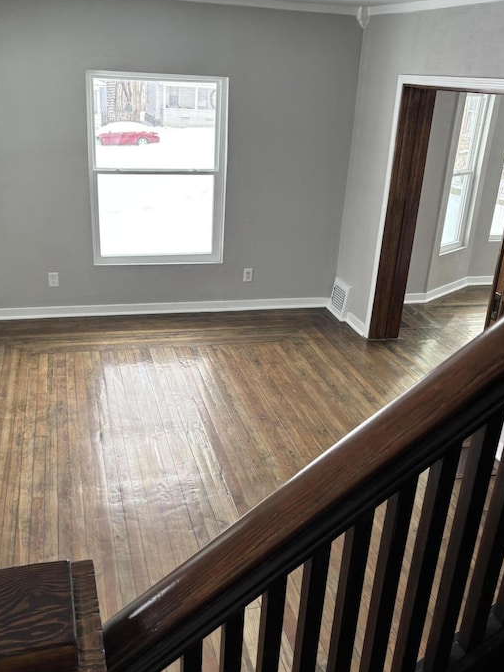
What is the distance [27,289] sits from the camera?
5.63 meters

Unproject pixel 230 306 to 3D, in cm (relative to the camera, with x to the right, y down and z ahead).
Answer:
(-20, -28, 618)

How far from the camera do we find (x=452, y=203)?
680cm

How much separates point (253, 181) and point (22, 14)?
2208 mm

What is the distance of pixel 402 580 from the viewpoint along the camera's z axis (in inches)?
117

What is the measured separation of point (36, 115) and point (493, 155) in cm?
440

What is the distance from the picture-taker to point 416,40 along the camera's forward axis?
4.74 meters

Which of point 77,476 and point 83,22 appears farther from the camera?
point 83,22

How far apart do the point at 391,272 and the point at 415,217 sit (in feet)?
1.59

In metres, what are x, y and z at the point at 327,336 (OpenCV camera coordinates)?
(0.65, 0.00, 5.74)

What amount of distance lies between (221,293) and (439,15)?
9.46 feet

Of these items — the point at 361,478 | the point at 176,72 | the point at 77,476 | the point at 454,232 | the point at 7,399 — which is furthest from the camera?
the point at 454,232

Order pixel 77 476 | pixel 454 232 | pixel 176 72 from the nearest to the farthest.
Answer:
pixel 77 476
pixel 176 72
pixel 454 232

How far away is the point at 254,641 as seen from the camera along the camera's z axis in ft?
8.79

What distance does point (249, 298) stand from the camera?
621 cm

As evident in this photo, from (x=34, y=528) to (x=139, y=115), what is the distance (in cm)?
351

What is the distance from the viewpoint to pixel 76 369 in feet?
16.0

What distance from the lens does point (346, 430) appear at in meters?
4.26

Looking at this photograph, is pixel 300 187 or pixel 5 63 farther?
pixel 300 187

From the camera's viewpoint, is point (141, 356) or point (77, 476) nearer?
point (77, 476)

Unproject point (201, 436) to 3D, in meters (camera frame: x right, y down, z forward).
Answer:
(-0.32, 0.63, 4.14)

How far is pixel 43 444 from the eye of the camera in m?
3.96

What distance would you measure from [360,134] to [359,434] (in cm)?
535
